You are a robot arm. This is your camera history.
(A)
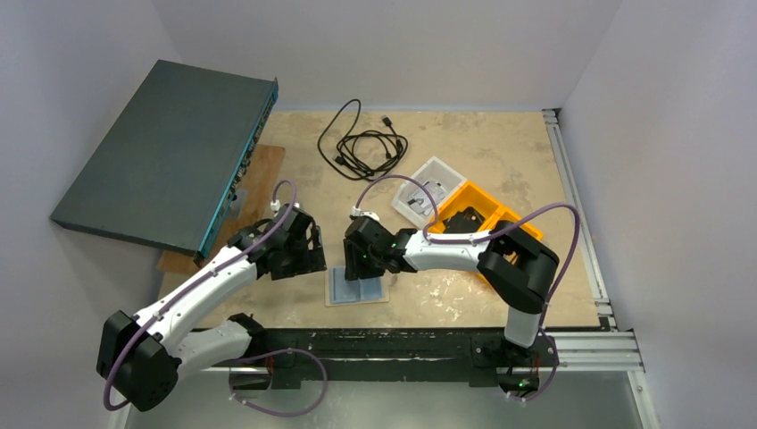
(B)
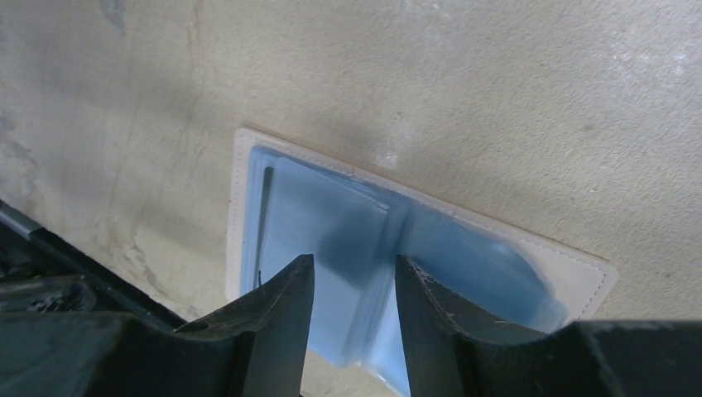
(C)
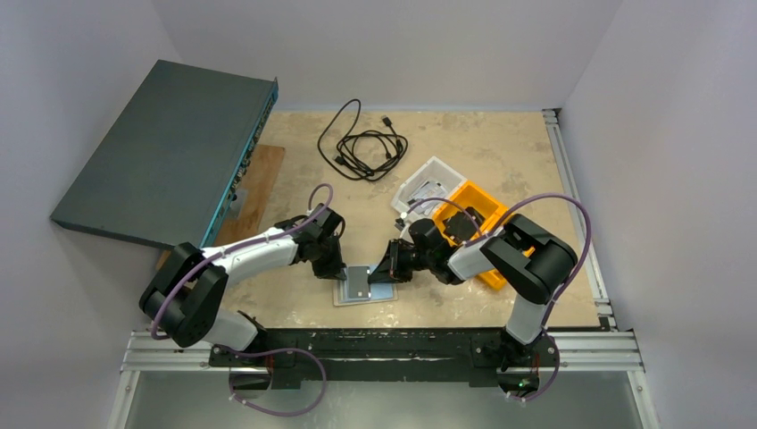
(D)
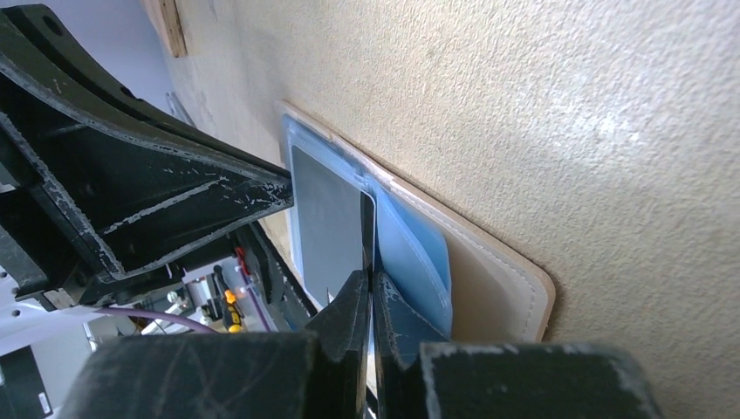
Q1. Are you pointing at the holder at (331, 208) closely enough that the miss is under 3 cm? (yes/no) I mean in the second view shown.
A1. Yes

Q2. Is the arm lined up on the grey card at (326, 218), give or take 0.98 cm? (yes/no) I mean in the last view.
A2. No

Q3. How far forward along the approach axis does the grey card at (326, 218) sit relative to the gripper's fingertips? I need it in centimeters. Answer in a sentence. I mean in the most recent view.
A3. Measured along the approach axis, the fingertips are short of the grey card at (326, 218) by 3.2 cm.

